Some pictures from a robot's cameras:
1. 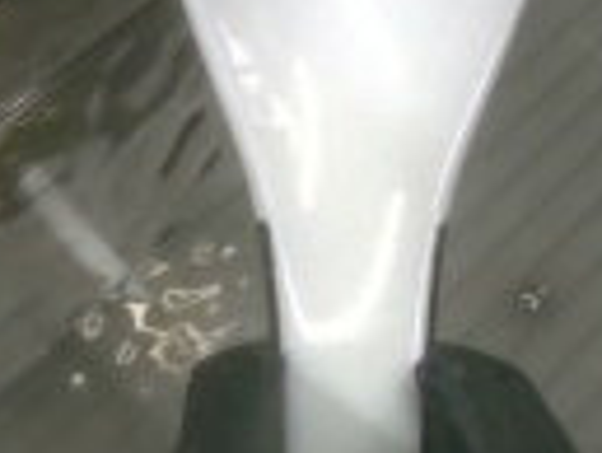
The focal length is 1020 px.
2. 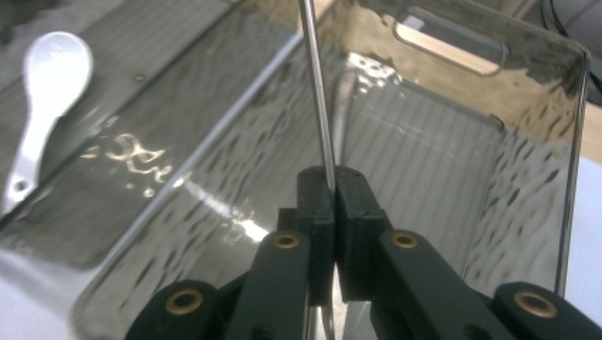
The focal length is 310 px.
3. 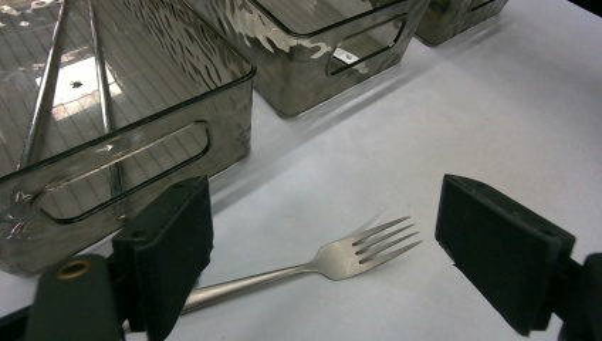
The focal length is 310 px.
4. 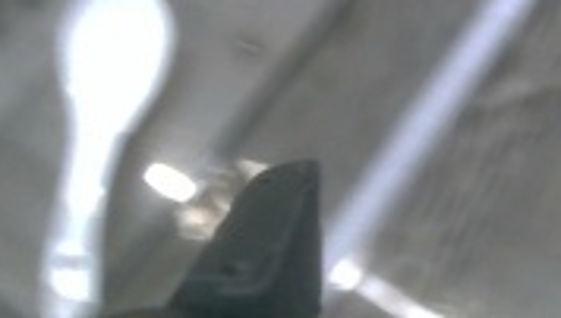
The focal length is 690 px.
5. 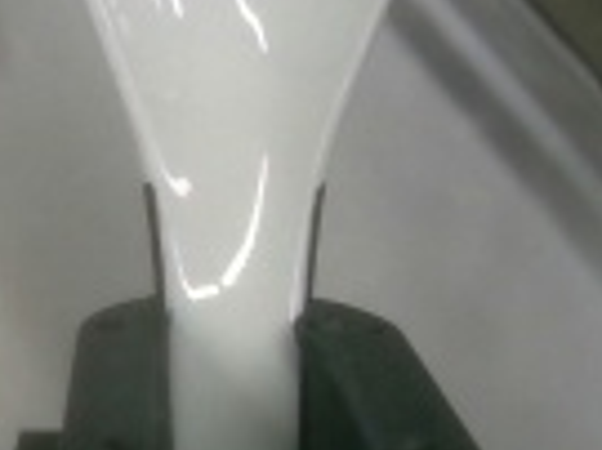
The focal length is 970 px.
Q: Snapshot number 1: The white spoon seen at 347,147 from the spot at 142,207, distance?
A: 6.4 inches
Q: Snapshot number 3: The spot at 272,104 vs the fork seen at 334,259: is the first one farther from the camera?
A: yes
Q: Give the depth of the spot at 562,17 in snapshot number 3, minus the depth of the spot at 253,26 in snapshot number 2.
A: 7.7 inches
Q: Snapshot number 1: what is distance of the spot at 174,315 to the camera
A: 9.5 inches
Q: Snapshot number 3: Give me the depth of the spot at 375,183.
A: 8.9 inches
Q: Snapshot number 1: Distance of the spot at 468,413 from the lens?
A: 3.1 inches
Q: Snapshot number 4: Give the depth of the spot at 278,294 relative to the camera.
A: 3.0 inches
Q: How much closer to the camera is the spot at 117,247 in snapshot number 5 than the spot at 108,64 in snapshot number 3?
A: 3.2 inches
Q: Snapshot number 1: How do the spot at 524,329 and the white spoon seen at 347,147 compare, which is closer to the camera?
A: the white spoon seen at 347,147
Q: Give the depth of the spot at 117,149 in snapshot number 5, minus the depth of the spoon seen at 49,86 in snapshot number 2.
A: -1.2 inches
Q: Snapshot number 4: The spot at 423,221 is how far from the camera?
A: 6.5 inches
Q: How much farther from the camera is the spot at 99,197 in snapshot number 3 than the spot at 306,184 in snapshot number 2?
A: 3.9 inches
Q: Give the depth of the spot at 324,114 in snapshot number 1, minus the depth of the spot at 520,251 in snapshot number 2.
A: -2.5 inches
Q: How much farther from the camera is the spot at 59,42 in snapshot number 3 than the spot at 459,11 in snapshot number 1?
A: 6.6 inches
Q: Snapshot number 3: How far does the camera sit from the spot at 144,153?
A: 8.3 inches
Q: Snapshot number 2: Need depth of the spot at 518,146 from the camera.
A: 8.3 inches
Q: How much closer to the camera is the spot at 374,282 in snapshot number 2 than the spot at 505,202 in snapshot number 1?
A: 7.1 inches
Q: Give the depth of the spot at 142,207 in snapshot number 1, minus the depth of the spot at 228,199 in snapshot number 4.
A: 2.7 inches
